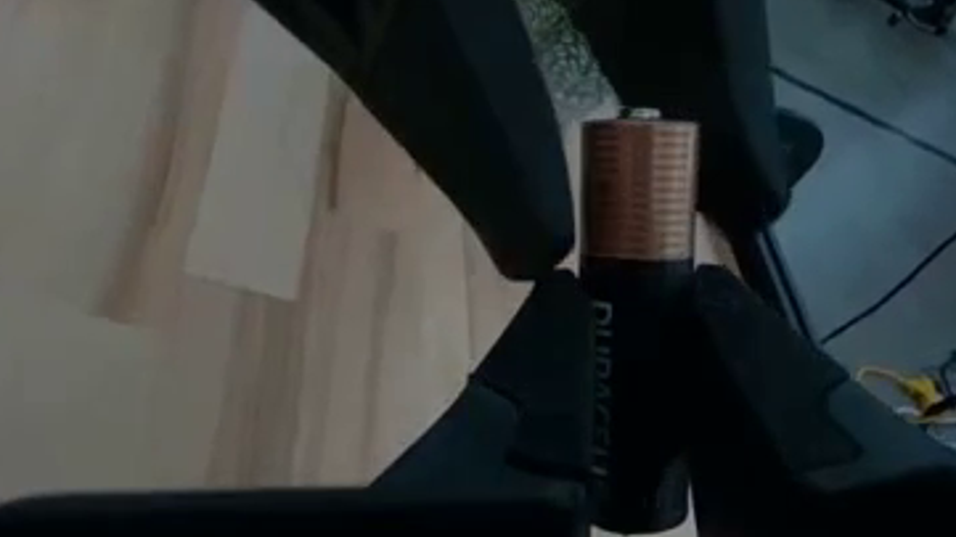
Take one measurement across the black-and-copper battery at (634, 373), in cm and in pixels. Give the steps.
True span ≈ 4.8 cm
Endpoints: (630, 533), (641, 112)
Span in pixels = √((641 − 630)² + (533 − 112)²) = 421 px
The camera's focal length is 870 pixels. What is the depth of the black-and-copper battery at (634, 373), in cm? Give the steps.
Depth = focal length × true span / span in pixels = 870 × 4.8 / 421 = 9.9 cm
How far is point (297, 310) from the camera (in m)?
0.31
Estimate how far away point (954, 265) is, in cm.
285.4
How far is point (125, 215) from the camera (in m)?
0.30
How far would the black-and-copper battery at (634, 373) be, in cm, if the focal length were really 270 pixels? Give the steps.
Depth = focal length × true span / span in pixels = 270 × 4.8 / 421 = 3.1 cm
